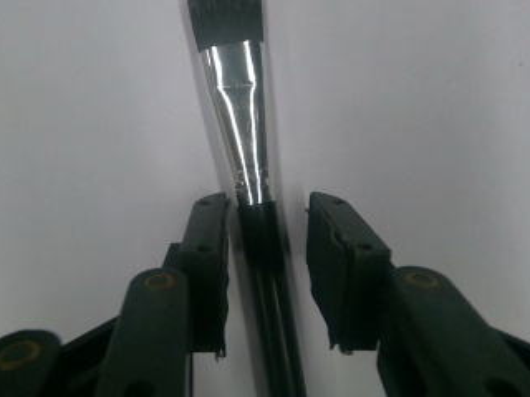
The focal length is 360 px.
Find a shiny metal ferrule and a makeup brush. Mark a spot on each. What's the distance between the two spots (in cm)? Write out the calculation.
Shiny metal ferrule: at (231, 60), depth ≈ 8.9 cm
Makeup brush: at (226, 20), depth ≈ 8.9 cm
Gap across the image ≈ 1.0 cm
Depth gap = 8.9 - 8.9 = 0.0 cm
Total distance = sqrt(gap across the image^2 + depth gap^2) = sqrt(1.0^2 + 0.0^2) = 1.0 cm
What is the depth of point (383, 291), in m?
0.068
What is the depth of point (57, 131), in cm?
11.4
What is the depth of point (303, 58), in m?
0.110
